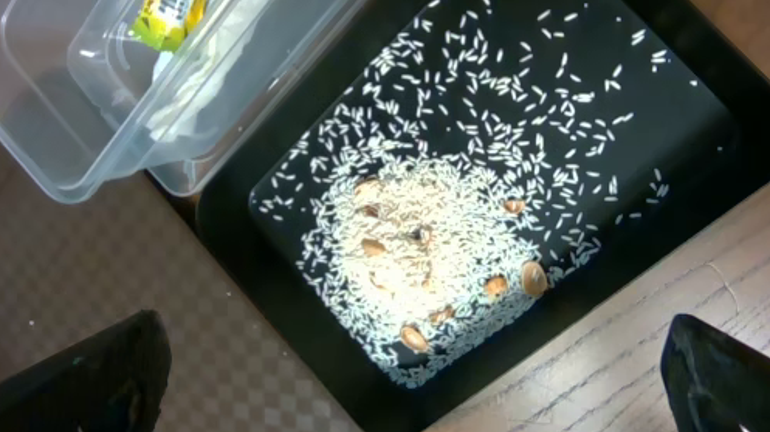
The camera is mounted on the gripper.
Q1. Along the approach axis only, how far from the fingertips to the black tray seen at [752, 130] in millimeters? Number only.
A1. 159

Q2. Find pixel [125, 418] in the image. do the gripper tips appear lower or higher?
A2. higher

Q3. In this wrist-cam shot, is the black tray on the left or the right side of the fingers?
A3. right

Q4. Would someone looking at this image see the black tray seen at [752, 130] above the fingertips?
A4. yes

